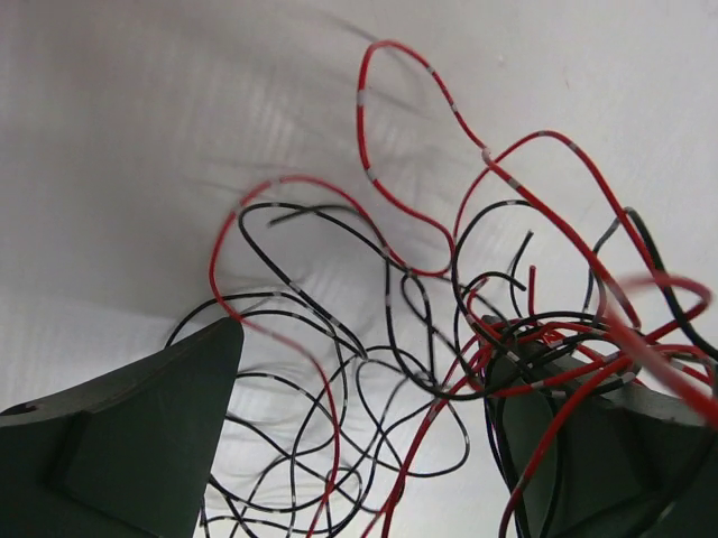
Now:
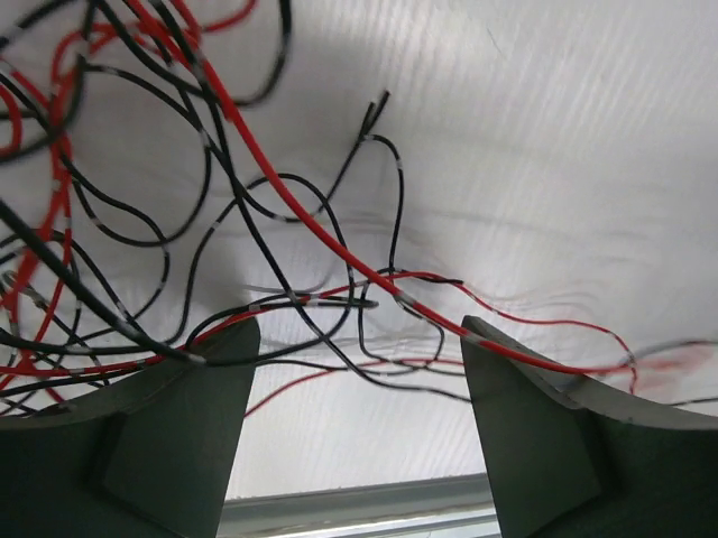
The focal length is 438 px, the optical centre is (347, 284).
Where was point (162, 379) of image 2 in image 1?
on the gripper
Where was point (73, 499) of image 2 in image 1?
on the gripper
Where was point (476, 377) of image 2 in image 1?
on the gripper
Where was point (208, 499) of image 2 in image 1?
on the gripper
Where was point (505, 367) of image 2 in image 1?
on the gripper
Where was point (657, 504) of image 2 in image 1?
on the gripper
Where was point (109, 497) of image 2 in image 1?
on the gripper
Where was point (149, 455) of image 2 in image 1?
on the gripper
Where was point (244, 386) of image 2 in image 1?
on the gripper
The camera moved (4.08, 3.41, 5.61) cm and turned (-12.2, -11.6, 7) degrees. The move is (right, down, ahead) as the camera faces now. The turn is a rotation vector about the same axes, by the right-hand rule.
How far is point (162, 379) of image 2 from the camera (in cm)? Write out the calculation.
In image 1: it moves with the camera, so can't triangulate
Depth by eye ≈ 9.2 cm
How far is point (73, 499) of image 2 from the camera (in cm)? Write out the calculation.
In image 1: it moves with the camera, so can't triangulate
Depth by eye ≈ 6.0 cm
